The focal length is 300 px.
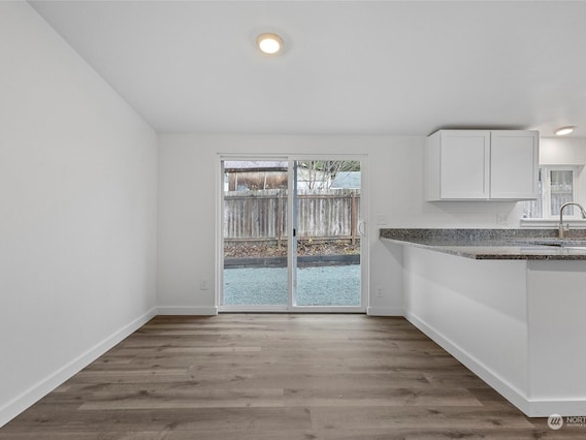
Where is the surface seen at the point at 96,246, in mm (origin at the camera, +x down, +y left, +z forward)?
(200, 1499, 2267)

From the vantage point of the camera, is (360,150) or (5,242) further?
(360,150)

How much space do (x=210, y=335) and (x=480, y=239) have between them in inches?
123

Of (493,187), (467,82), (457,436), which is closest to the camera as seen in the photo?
(457,436)

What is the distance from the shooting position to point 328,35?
187cm

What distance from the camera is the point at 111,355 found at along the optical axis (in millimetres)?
2330

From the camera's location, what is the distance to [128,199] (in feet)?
9.04

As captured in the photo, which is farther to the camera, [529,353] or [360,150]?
[360,150]

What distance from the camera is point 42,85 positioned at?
174 centimetres

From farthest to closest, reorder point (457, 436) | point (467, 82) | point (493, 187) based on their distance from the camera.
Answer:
point (493, 187)
point (467, 82)
point (457, 436)

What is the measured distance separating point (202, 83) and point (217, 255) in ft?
6.11

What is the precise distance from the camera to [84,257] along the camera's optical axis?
212 cm

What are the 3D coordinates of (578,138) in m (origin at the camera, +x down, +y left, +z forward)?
(-0.97, -3.42, 3.55)

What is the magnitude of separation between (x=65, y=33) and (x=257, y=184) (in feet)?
7.03

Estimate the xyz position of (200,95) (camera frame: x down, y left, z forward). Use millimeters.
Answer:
(-1081, 802, 2579)

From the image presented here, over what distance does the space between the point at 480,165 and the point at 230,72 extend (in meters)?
2.64

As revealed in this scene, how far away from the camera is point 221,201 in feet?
11.6

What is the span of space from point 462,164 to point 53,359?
3788mm

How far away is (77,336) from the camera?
2.06 m

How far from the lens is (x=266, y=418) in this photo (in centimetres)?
159

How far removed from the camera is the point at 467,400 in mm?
1759

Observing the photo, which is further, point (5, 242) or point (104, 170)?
point (104, 170)

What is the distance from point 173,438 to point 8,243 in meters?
1.29
